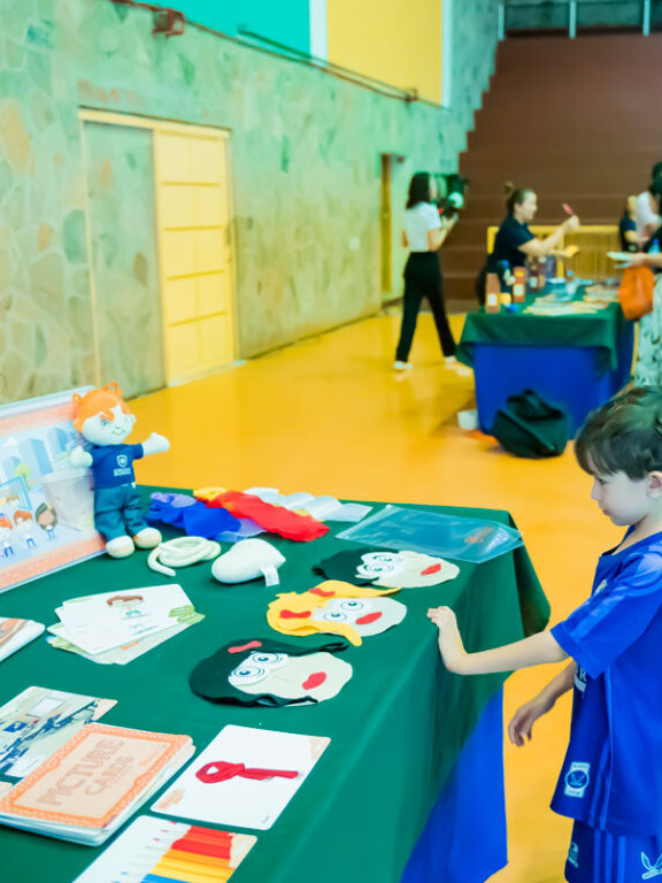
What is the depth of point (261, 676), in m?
1.204
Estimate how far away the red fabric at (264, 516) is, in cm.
176.8
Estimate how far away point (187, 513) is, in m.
1.752
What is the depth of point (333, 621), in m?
1.390
